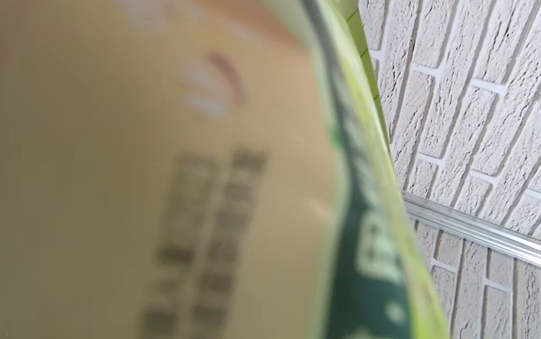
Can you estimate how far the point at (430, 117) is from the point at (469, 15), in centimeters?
roughly 16.8 centimeters

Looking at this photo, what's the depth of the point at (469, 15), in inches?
Estimated at 17.8 inches.

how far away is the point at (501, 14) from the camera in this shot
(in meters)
0.432 meters, roughly.

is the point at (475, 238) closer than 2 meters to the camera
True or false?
True

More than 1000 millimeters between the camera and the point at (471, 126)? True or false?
False

